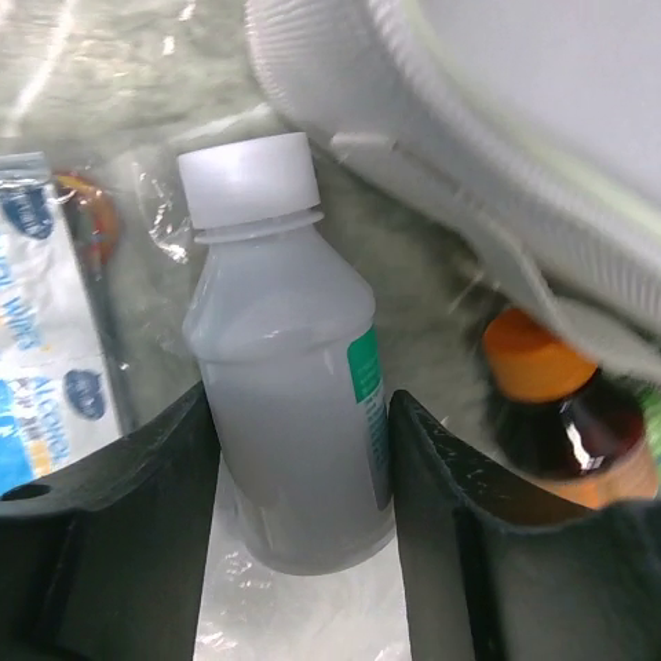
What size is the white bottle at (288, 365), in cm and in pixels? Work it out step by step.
Actual span ≈ 9.9 cm
Edges: (244, 142), (330, 571)
Span in the image = √((330 - 244)² + (571 - 142)²) = 438 px
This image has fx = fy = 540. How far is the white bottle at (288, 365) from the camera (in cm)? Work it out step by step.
Depth = focal length · actual span / span in the image = 540 · 9.9 / 438 = 12.2 cm
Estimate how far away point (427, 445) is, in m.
0.100
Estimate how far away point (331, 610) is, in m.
0.195
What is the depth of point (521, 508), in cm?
7.0
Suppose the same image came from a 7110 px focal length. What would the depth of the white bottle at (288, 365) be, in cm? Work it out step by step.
Depth = focal length · actual span / span in the image = 7110 · 9.9 / 438 = 160.7 cm
